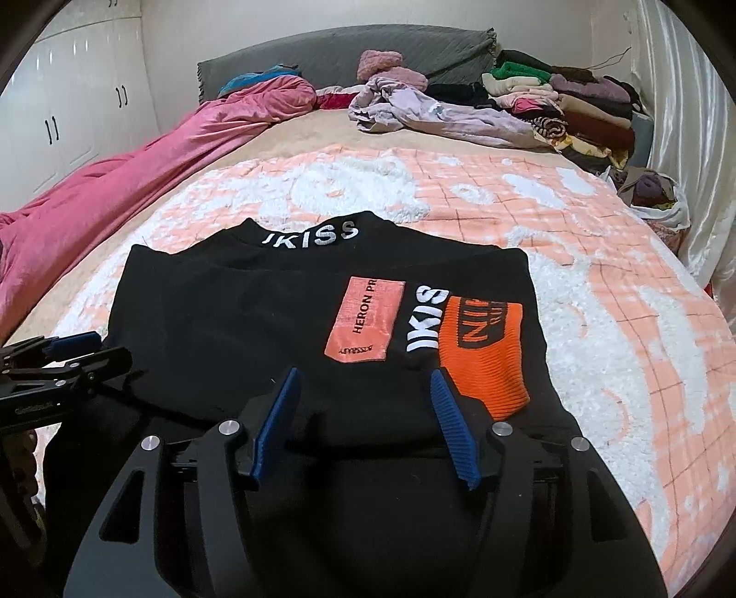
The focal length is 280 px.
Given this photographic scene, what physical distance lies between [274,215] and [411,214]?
16.9 centimetres

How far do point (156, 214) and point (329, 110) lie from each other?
4.020 feet

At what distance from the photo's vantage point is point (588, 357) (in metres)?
0.155

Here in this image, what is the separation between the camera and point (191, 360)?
0.164 metres

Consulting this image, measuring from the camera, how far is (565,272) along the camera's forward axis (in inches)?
8.69

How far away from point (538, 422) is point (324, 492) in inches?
4.45

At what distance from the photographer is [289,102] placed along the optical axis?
112.1 centimetres

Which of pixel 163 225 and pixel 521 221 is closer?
pixel 521 221

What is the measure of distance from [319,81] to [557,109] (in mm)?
1447

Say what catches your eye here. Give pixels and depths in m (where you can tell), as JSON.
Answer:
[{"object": "pink duvet", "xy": [138, 170]}, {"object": "lilac garment", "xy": [442, 115], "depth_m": 0.690}]

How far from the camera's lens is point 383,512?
0.105 m

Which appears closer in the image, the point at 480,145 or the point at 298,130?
the point at 480,145

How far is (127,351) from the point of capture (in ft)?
0.452

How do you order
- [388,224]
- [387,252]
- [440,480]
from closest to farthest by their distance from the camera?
[440,480] → [387,252] → [388,224]

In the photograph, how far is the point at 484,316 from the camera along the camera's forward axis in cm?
16.3

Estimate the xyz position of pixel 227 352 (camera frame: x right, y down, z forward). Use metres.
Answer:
(-0.094, 0.034, 0.172)

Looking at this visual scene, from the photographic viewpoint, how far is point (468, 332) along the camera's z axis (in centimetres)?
16.0

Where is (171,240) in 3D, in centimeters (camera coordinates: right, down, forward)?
(-27.5, -8.7, 32.2)
